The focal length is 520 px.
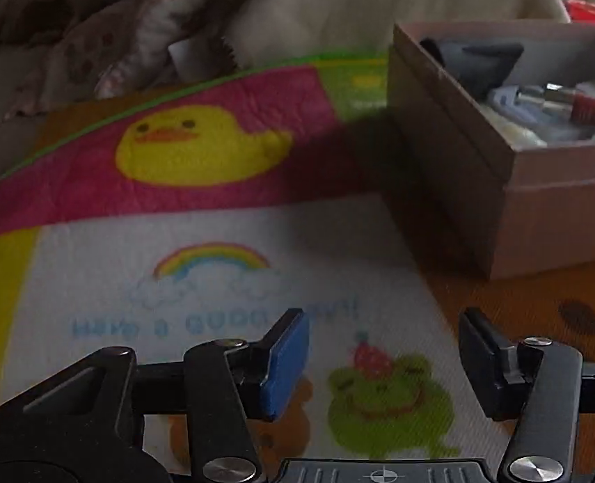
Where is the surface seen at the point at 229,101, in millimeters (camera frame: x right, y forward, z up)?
(-55, 398, 108)

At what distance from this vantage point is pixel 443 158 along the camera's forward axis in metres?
0.265

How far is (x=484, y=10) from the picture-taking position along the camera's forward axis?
461 mm

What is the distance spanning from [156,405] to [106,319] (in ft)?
0.448

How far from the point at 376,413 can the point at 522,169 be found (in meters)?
0.109

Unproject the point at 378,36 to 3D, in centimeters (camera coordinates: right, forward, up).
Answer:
(7.5, 47.5, 19.9)

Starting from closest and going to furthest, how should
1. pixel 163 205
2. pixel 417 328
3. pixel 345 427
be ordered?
1. pixel 345 427
2. pixel 417 328
3. pixel 163 205

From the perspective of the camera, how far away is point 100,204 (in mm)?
289

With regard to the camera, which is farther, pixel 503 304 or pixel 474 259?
pixel 474 259

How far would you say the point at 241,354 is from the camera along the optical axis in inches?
4.04

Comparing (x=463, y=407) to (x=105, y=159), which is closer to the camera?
(x=463, y=407)

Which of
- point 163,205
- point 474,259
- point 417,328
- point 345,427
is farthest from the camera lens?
point 163,205

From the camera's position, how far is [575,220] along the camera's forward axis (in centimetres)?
20.5

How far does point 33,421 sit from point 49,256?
20.1 centimetres

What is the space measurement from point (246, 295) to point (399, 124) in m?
0.182

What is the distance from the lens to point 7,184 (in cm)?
32.5

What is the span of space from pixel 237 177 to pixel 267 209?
3.9cm

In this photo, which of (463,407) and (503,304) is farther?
(503,304)

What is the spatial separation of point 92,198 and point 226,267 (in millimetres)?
109

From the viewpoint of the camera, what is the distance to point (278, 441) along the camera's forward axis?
17.2 centimetres

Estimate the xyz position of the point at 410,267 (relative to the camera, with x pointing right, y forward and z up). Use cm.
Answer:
(5.2, 23.9, -1.2)

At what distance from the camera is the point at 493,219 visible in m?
0.208

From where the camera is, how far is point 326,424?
17.7 centimetres
